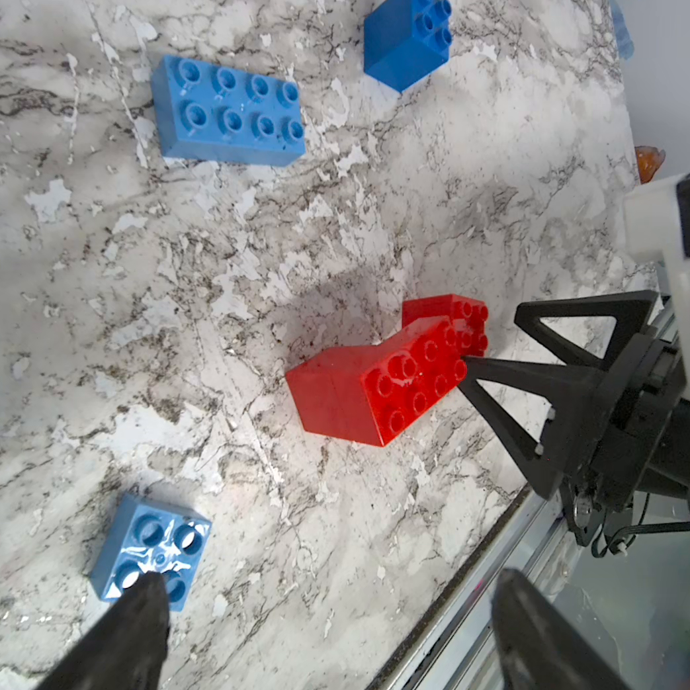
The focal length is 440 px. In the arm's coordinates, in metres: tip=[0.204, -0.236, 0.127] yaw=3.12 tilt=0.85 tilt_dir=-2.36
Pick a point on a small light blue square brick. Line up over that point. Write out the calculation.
Small light blue square brick: pixel (156, 538)
Where the gripper would land: (149, 489)
Gap right in the picture ≈ -0.003 m
Gap up in the picture ≈ -0.013 m
Picture right, in the arm's axes = (cos(yaw), sin(yaw)) = (cos(3.12), sin(3.12)) = (-1.000, 0.022)
Picture up, in the arm's axes = (-sin(yaw), cos(yaw)) = (-0.022, -1.000)
Move = gap right · picture right + gap up · picture up = -0.003 · (-1.000, 0.022) + (-0.013) · (-0.022, -1.000) = (0.003, 0.013) m
Target = tip + move = (0.204, -0.236) + (0.003, 0.013) = (0.207, -0.223) m
Length of the move = √(0.003² + 0.013²) = 0.013 m
Already lined up (within 0.02 m)? 0.013 < 0.02, so yes
